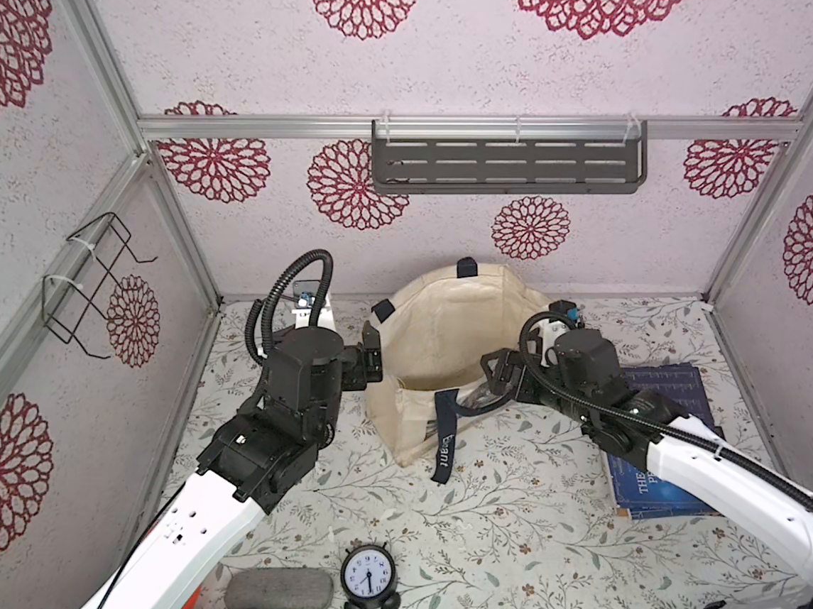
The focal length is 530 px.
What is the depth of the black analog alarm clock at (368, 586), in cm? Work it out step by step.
Endpoints: (343, 588), (394, 584)
Actual size ≈ 7.7 cm
Size in pixels = √((394 − 343)² + (588 − 584)²) = 51 px
Depth = focal length × actual size ÷ size in pixels = 530 × 7.7 ÷ 51 = 80.0 cm
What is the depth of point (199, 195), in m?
1.067
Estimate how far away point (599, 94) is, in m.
0.922
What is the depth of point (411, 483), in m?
0.945
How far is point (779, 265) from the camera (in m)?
1.060
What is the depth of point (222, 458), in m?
0.478
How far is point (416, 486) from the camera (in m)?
0.941
